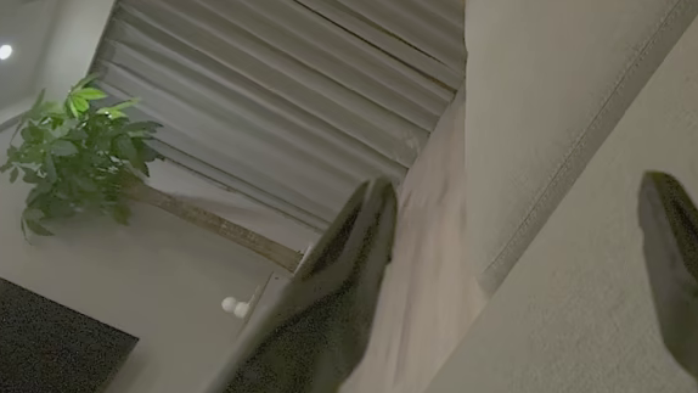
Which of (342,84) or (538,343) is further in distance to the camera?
(342,84)

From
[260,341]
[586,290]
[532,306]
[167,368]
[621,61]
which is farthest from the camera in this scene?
[167,368]

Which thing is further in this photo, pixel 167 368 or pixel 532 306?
pixel 167 368

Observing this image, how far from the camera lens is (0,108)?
160.13 inches

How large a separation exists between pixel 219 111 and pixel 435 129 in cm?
140.6

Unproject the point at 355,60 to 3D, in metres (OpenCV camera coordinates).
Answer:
(0.040, -0.866, 3.897)

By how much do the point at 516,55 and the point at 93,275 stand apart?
301.8cm

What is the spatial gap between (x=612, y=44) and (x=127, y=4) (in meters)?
3.92

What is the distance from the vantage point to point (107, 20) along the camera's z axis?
3.97 metres

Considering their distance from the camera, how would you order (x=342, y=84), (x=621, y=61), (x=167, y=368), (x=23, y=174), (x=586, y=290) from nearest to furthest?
(x=586, y=290) < (x=621, y=61) < (x=167, y=368) < (x=23, y=174) < (x=342, y=84)

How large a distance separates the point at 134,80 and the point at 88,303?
5.120ft

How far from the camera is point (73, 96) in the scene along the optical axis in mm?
3613

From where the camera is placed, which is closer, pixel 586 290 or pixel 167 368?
pixel 586 290

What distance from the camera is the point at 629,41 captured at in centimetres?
54.0

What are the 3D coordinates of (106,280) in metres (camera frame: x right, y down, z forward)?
(-1.173, 0.410, 3.443)

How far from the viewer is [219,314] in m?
3.54

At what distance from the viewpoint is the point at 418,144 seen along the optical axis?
406.3 centimetres

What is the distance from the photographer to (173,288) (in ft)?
11.71

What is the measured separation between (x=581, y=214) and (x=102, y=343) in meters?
2.98

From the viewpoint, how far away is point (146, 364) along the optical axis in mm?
3143

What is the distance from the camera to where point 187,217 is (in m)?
3.76

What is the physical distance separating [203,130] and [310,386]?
4345 mm

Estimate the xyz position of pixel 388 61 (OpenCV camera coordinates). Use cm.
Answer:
(24.3, -85.9, 385.7)
